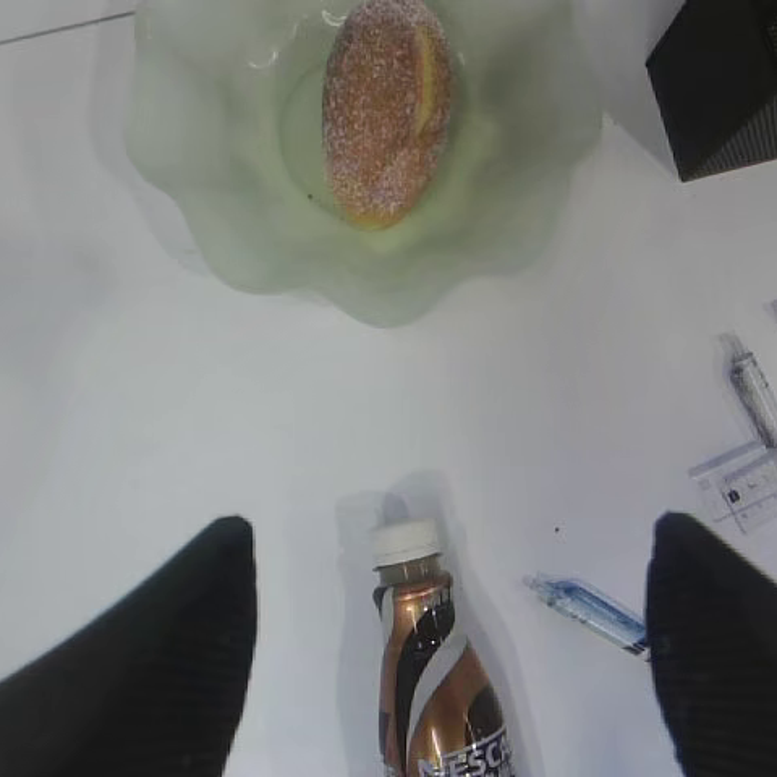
**What distance is the bread from the robot's fingertips? Tell me briefly.**
The gap is 29.0 centimeters.

**20 centimeters forward along the gripper axis — would that still leave it short of the bottle at (442, 724)?**
No.

**In the wrist view, how should the gripper be shifted to sit in line with the bottle at (442, 724)? Tell me briefly.**
Move the gripper 0.1 centimeters left and 19.1 centimeters down.

